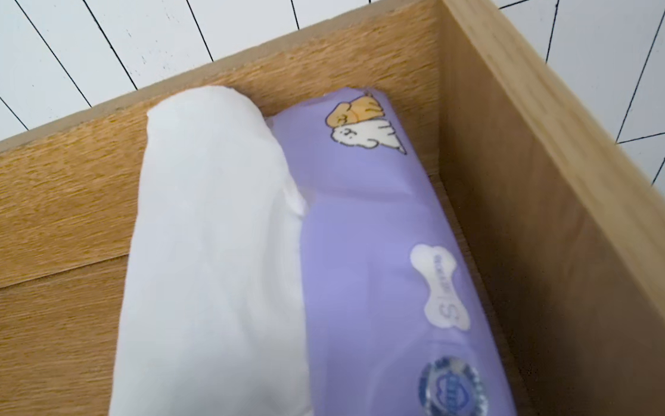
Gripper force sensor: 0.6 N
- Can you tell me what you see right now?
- I see a soft plastic package with cartoon dogs printed on it, lying beside a folded white item inside a wooden box or drawer.
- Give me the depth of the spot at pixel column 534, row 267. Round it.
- 11 cm.
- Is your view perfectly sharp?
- No, it's a little blurry, especially in the small print on the package.
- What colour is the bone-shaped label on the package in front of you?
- White
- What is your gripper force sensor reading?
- My gripper force sensor reads 0.6 N.
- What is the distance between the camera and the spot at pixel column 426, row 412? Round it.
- 8 cm.
